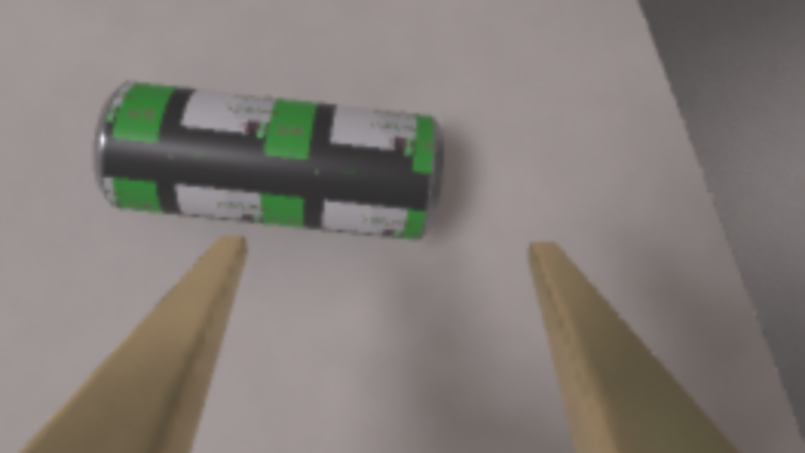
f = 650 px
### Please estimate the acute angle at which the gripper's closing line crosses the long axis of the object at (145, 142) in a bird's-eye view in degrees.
4

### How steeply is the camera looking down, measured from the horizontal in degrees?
79

